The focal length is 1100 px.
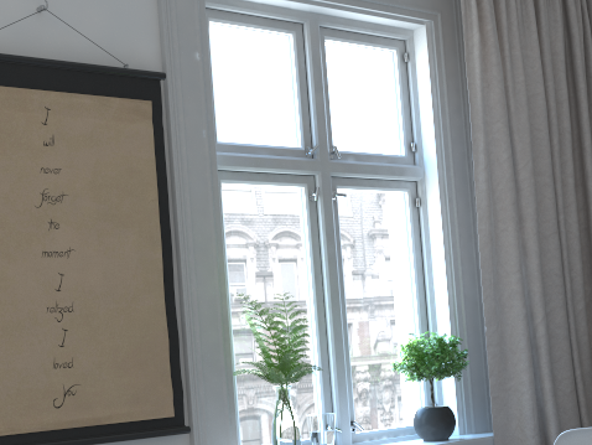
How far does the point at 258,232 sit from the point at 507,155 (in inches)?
39.9

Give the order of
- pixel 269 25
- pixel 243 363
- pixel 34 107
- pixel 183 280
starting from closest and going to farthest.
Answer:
pixel 34 107 → pixel 183 280 → pixel 243 363 → pixel 269 25

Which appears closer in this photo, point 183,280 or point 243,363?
point 183,280

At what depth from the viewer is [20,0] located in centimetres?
329

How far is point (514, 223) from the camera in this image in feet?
13.6

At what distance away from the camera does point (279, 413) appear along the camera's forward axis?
3.55 m

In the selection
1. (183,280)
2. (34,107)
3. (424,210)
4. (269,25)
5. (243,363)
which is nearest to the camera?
(34,107)

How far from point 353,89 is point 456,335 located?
1.02m

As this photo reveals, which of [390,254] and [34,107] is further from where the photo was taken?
[390,254]

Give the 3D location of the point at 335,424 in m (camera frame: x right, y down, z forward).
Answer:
(0.13, 0.68, 3.68)

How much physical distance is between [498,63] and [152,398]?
1.87m

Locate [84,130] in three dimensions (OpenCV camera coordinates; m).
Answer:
(-0.63, -0.27, 3.31)

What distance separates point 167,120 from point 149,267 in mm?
488

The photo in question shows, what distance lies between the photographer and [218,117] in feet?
12.6

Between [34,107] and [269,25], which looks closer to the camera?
[34,107]

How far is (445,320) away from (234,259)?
95 centimetres

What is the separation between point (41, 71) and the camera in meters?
3.25

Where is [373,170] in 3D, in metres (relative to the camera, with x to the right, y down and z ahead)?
(0.29, -0.19, 4.18)

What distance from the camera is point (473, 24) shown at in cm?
418

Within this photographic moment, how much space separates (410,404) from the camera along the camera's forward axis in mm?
4200

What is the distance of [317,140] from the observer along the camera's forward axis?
403 centimetres

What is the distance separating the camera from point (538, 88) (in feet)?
14.2

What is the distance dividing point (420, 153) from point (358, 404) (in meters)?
1.03
